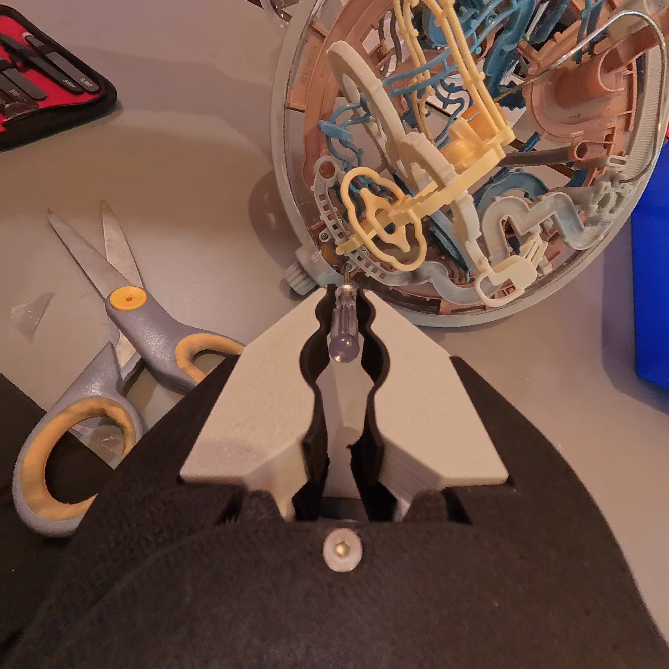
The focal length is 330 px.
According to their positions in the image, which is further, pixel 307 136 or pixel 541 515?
pixel 307 136

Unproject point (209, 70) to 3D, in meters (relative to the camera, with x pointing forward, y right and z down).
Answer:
(0.311, -0.119, -0.254)

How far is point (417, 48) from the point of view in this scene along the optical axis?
0.119 metres

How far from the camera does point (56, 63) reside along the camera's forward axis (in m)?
0.264

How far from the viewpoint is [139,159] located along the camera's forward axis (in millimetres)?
246

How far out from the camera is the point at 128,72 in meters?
0.291

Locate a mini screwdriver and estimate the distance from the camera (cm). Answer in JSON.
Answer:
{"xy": [342, 325], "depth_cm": 12.2}

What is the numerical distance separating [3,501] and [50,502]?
0.069ft

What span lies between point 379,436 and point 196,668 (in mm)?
44

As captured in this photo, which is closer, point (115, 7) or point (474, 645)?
point (474, 645)

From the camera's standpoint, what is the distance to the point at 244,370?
90 mm

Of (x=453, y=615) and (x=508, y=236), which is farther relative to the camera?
(x=508, y=236)

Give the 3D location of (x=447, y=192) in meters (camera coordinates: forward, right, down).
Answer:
(0.113, 0.041, -0.051)

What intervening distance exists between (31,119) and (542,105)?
33.1 cm

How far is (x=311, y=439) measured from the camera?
0.236 ft

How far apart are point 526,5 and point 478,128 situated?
0.065 meters

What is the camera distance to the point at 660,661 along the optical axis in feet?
0.140

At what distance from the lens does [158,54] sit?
310 millimetres
